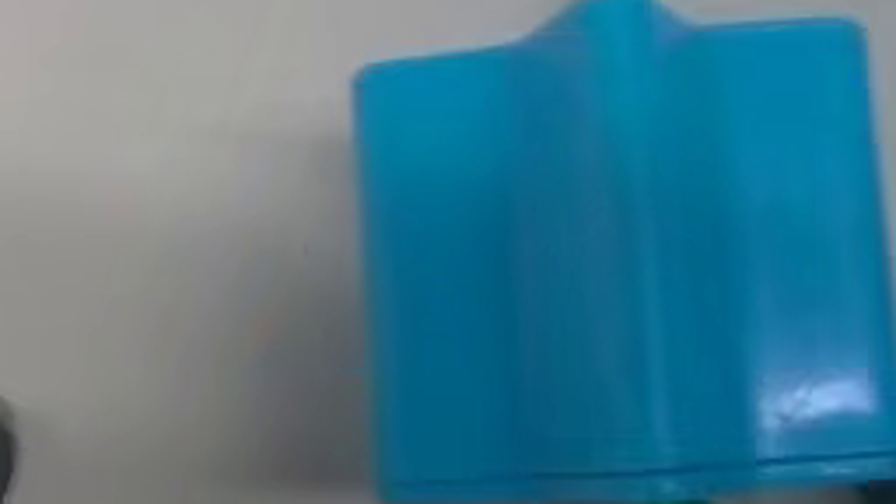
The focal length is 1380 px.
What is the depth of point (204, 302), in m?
0.10
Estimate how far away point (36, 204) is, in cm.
10.7
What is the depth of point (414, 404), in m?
0.08
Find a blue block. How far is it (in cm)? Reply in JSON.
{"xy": [624, 208], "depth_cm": 7.3}
